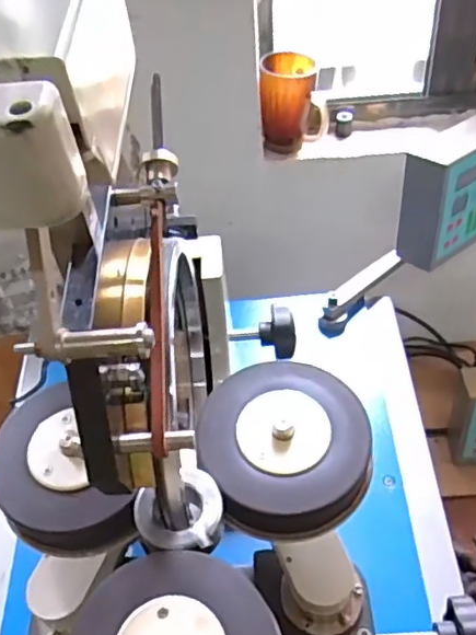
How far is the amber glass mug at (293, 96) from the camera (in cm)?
88.4
